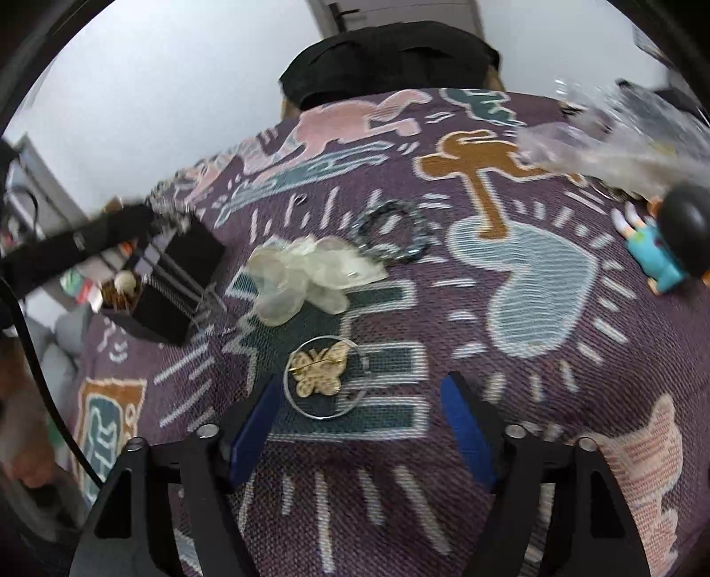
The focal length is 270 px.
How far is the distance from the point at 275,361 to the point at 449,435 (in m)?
0.114

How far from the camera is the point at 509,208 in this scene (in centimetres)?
18.3

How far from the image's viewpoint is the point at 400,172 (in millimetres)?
244

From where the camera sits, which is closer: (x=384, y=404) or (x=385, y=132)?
(x=384, y=404)

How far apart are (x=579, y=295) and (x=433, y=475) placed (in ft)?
0.450

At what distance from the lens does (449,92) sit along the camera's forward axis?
0.984ft

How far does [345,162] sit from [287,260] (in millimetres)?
178

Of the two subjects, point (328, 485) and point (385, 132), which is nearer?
point (328, 485)

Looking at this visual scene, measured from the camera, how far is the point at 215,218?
0.311 m

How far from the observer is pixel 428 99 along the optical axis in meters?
0.306

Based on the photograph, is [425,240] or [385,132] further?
[385,132]

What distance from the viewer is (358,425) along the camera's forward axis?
0.435ft

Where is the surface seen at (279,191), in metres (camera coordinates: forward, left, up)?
(0.290, 0.093, 0.133)

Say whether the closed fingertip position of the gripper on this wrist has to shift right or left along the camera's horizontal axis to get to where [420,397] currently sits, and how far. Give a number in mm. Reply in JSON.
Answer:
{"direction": "right", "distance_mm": 30}

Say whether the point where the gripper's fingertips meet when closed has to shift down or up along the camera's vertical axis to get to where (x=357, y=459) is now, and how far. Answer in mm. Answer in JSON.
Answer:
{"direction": "down", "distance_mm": 41}

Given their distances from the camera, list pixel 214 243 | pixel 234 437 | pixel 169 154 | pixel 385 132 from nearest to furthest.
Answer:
1. pixel 234 437
2. pixel 214 243
3. pixel 385 132
4. pixel 169 154

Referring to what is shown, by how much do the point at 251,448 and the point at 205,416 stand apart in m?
0.116

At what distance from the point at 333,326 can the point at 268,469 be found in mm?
98

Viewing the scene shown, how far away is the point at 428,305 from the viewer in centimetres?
16.1

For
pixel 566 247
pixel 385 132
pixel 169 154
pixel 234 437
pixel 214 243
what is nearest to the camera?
pixel 234 437

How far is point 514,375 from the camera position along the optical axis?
0.405 feet

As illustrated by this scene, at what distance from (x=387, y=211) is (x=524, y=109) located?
0.303 metres

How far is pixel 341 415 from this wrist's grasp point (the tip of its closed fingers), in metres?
0.027

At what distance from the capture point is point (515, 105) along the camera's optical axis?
272mm

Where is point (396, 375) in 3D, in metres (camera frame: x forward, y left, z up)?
(0.143, -0.020, -0.038)

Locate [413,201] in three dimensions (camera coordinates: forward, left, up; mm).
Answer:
(215, -46, 88)

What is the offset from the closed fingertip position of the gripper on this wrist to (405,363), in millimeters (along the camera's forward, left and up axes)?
(17, -24, 5)
